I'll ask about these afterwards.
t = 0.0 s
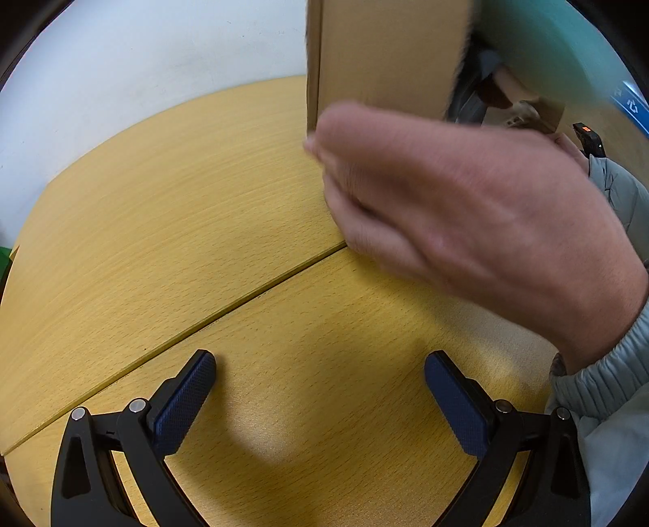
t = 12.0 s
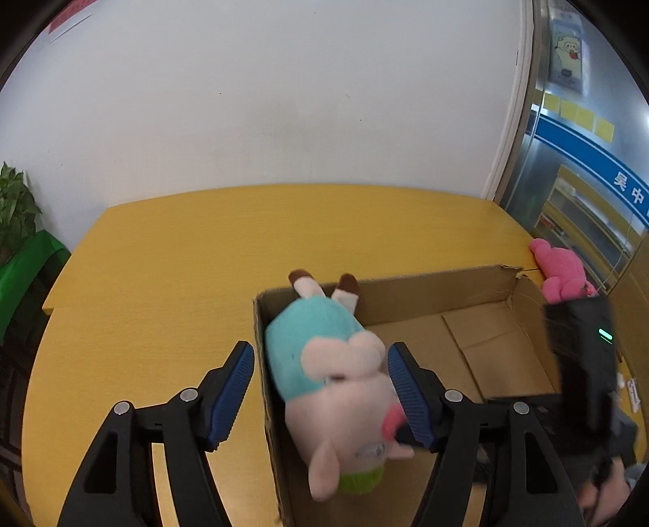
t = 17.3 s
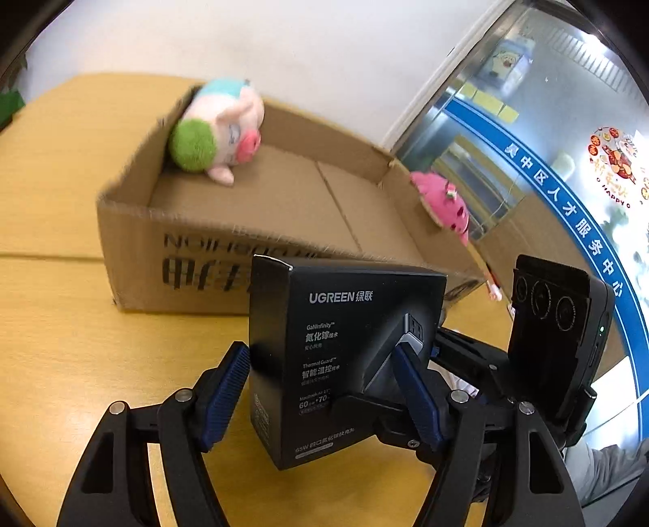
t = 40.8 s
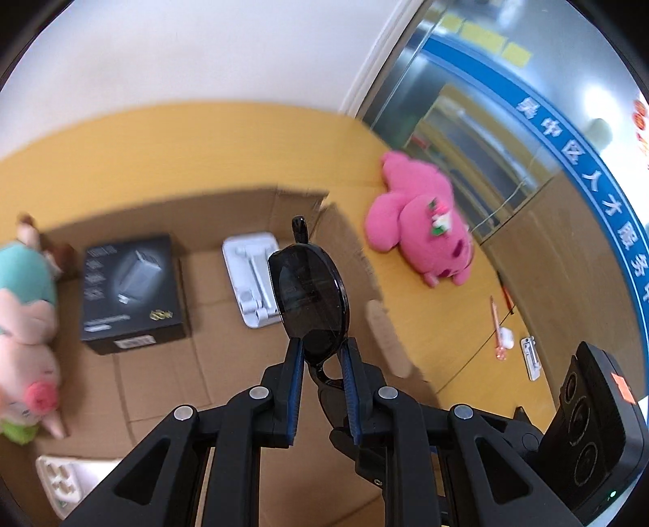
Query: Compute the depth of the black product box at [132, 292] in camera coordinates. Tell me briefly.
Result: That's 17 centimeters.
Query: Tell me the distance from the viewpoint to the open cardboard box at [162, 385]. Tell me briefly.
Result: It's 18 centimeters away.
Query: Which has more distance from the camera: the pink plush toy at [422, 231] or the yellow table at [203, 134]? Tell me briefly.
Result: Probably the yellow table.
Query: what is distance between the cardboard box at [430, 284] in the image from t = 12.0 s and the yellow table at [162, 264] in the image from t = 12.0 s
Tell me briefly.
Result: Around 42 centimeters.
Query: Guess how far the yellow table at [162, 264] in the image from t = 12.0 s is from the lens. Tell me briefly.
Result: It's 37 centimeters away.
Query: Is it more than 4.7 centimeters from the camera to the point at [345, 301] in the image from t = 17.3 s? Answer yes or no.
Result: yes
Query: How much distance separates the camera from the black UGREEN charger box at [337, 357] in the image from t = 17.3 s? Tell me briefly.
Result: Estimated at 10 centimeters.
